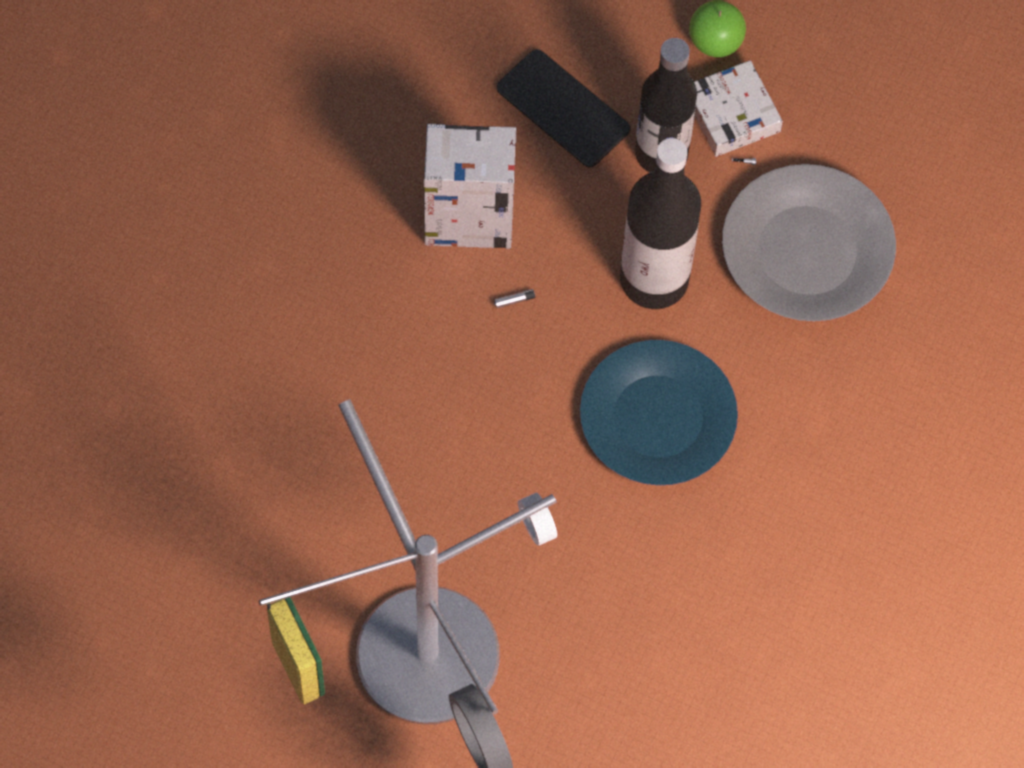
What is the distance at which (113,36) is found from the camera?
362.5 cm

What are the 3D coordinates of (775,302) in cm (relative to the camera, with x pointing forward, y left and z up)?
(349.2, -28.6, 8.8)

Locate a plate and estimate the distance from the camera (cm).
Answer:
(659, 412), 345.3 cm

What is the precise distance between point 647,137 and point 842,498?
17.61 inches

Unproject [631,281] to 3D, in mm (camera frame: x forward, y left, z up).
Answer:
(3467, -129, 110)

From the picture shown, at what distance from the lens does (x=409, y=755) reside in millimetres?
3302

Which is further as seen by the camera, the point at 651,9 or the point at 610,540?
the point at 651,9

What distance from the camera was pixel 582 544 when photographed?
3396 mm

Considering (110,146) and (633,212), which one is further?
(110,146)

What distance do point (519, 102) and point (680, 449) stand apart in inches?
17.67

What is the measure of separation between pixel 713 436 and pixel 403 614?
0.386m

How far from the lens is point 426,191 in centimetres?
340.8

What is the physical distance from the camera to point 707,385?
3459 mm

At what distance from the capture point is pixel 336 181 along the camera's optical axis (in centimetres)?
355.9

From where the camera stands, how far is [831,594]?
338.0 centimetres

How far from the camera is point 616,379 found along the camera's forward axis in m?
3.461

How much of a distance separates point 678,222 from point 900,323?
0.324 m
